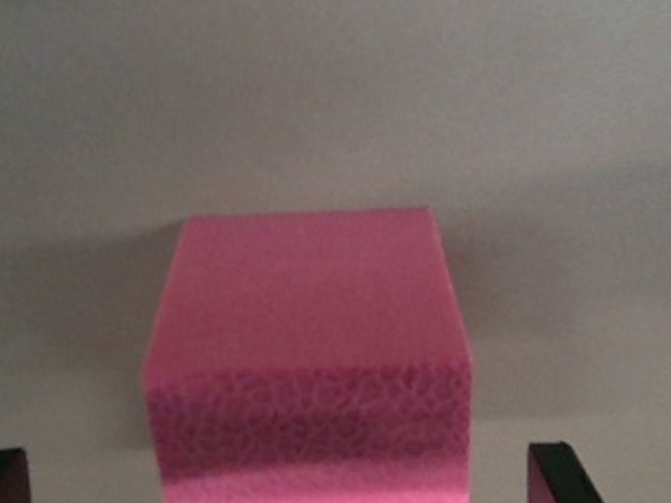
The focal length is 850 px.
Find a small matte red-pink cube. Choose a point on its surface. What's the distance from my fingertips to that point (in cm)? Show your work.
Where the fingertips would meet: pixel (282, 456), depth ≈ 16.4 cm
Small matte red-pink cube: pixel (309, 407), depth ≈ 15.0 cm
Forward = object depth - fingertip depth = 15.0 - 16.4 = -1.4 cm
Right of the fingertips ≈ 0.6 cm
Down from the fingertips ≈ -1.4 cm
Total distance = sqrt(forward^2 + right^2 + down^2) = sqrt((-1.4)^2 + 0.6^2 + (-1.4)^2) = 2.1 cm
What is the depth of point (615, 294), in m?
0.209
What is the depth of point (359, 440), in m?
0.152
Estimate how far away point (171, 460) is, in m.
0.153
